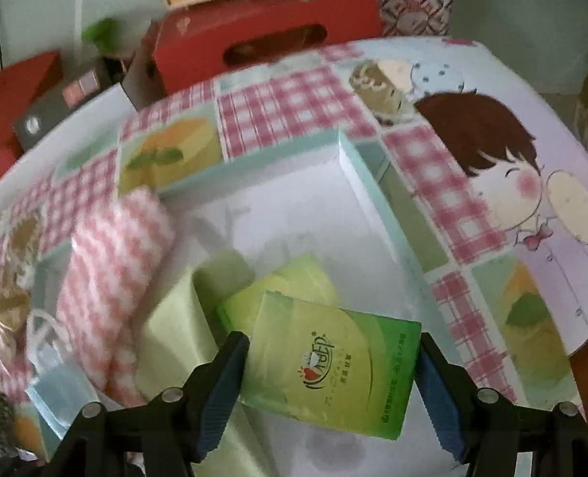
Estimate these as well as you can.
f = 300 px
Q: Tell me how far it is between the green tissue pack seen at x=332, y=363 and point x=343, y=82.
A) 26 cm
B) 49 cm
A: A
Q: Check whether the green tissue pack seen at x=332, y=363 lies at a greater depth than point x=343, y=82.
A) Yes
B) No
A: B
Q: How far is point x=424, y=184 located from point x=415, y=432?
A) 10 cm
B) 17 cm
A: B
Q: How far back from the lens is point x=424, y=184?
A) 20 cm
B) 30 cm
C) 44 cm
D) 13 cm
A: A
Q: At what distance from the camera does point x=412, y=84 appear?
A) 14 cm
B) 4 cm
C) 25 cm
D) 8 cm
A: C
